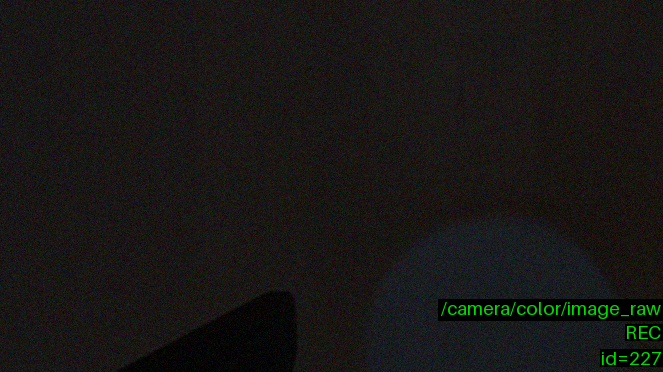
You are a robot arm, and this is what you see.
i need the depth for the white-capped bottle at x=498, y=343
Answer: 112 mm
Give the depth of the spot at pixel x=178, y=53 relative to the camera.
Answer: 201 mm
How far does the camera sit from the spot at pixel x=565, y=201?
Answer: 170 mm
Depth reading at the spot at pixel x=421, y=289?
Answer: 115 mm
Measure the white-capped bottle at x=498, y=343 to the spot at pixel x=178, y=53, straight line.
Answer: 130 mm
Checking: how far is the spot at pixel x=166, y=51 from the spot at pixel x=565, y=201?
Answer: 119 mm
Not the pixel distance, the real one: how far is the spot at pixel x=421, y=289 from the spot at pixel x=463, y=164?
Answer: 69 mm
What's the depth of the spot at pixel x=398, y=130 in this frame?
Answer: 183 mm
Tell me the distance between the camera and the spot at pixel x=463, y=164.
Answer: 178 mm
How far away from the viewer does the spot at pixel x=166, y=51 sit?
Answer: 202 mm
